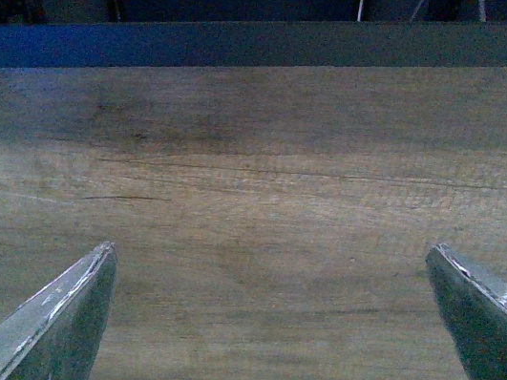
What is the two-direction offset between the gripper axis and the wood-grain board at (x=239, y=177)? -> left: 0.7 cm and down: 7.8 cm
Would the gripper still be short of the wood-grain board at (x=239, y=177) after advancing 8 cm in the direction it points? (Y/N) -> Y
